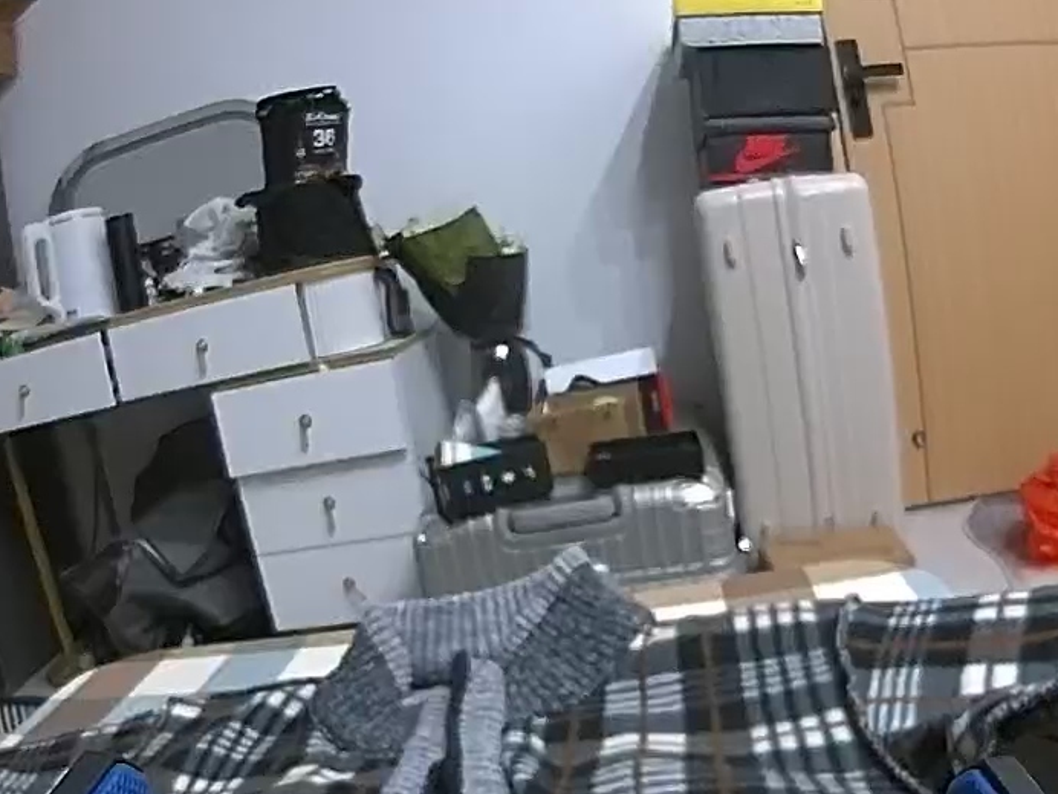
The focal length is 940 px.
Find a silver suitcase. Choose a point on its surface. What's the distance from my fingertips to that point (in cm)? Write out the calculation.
Where the fingertips would meet: at (561, 744), depth ≈ 12.9 cm
Silver suitcase: at (794, 277), depth ≈ 143.5 cm
Ahead = object depth − fingertip depth = 143.5 − 12.9 = 130.6 cm
Right of the fingertips ≈ 38.0 cm
Down from the fingertips ≈ -36.4 cm
Distance = √(ahead² + right² + down²) = √(130.6² + 38.0² + (-36.4)²) = 140.8 cm
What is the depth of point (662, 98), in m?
1.82
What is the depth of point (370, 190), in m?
1.92
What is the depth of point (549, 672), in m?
0.55
